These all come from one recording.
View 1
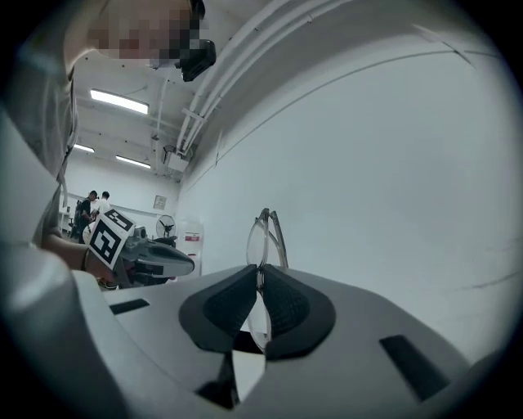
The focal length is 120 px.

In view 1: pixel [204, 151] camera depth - 2.31 metres
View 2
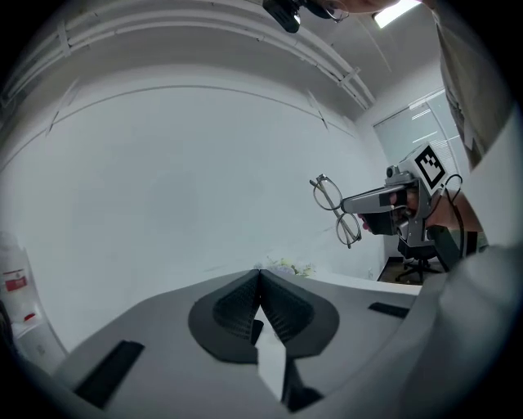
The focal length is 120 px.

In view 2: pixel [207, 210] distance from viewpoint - 0.49 metres
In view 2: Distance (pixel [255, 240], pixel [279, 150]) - 0.55 metres
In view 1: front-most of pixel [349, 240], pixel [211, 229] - pixel [349, 240]
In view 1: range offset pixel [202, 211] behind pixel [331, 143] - 1.09 metres
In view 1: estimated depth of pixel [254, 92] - 1.25 metres
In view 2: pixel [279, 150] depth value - 0.71 metres
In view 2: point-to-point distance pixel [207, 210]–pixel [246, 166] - 0.28 metres
